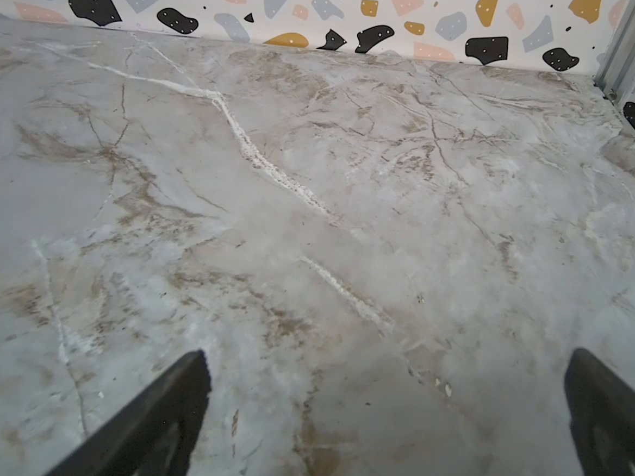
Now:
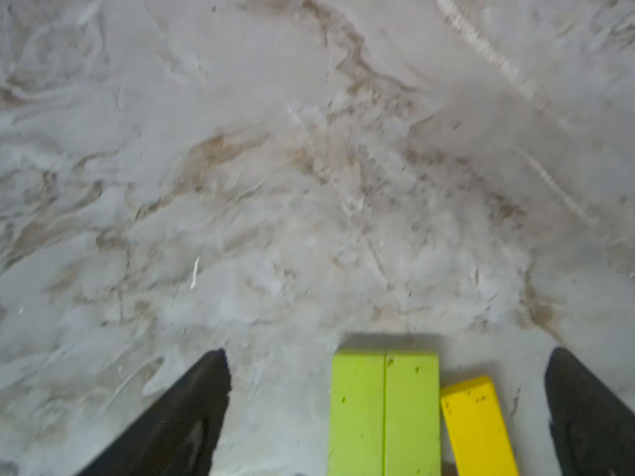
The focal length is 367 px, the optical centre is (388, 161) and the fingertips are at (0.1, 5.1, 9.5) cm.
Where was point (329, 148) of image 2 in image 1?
[69, 281]
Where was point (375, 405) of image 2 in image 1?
out of view
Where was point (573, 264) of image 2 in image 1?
[367, 381]
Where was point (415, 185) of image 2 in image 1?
[174, 311]
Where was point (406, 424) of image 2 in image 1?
out of view
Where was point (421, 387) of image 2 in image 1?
out of view
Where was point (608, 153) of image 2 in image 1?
[401, 255]
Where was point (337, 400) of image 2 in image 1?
out of view
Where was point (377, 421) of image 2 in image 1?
out of view
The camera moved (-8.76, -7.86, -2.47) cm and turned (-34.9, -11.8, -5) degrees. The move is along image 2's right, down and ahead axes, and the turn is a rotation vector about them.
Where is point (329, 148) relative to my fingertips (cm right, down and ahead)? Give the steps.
Same point in image 1: (69, 281)
Lens distortion: small
With the camera's turn undone = (69, 281) rotated by (34.9, 11.8, 5) degrees = (182, 27)
Disparity in x = 182 - 329 = -147 px
Pixels from centre = 182 - 388 = -206 px
Depth = (focal length * move right - pixels from centre * move ahead) / disparity = (367 * (-8.76) - (-206) * (-2.47)) / (-147) = (-3214.92 - 508.82) / (-147) = -3723.74 / (-147) = 25.3 cm
Right of the camera = (x - centre x) * depth / focal length = (329 - 388) * 25.3 / 367 = -4.1 cm
Down from the camera = (y - centre y) * depth / focal length = (148 - 161) * 25.3 / 367 = -0.9 cm
From the fingertips = (right, down, depth) - fingertips = (-4.1, -0.9, 25.3) - (0.1, 5.1, 9.5) = (-4.2, -6.0, 15.8) cm
Would the fingertips close on that exact spot? no
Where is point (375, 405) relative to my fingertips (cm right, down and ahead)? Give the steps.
Same point in image 1: out of view, so can't triangulate
Depth ≈ 19.9 cm
Right of the camera ≈ -0.7 cm
Down from the camera ≈ 12.4 cm
From the fingertips = (right, down, depth) - fingertips = (-0.7, 12.4, 19.9) - (0.1, 5.1, 9.5) = (-0.8, 7.3, 10.4) cm
Would the fingertips close on that exact spot? no
